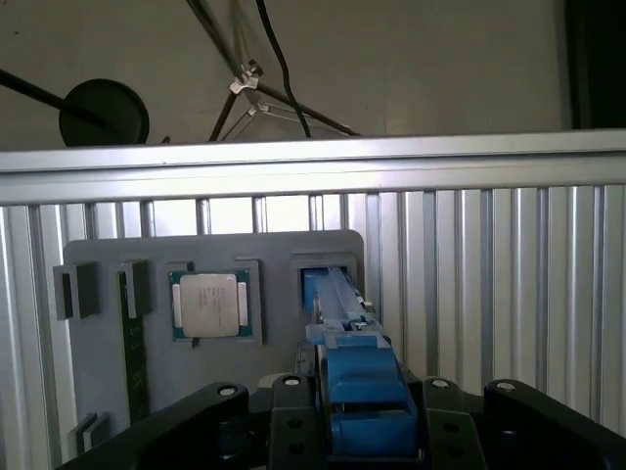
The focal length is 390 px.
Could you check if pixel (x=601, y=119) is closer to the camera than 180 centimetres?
Yes.
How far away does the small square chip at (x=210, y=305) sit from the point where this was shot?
About 25.5 centimetres.
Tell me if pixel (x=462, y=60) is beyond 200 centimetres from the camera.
No.
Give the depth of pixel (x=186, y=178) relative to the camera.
About 26.9 centimetres.
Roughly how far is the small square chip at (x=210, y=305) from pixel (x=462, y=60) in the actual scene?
About 109.3 centimetres.
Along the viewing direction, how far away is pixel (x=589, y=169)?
About 27.7 centimetres.
